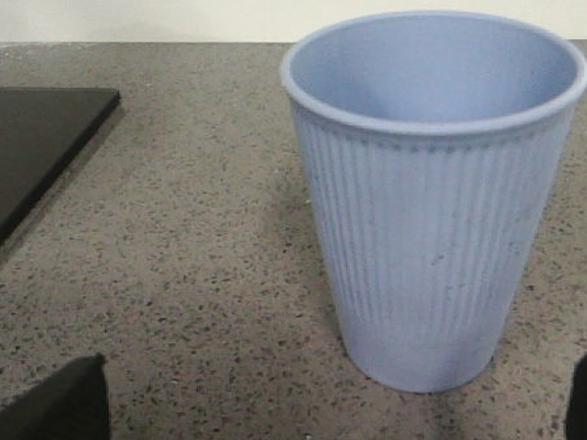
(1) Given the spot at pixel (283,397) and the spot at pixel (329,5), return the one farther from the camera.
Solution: The spot at pixel (329,5)
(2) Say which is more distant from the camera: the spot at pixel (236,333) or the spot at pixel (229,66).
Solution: The spot at pixel (229,66)
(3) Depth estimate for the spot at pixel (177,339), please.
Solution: 9.6 inches
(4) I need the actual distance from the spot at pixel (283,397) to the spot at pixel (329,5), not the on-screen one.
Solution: 13.2 inches
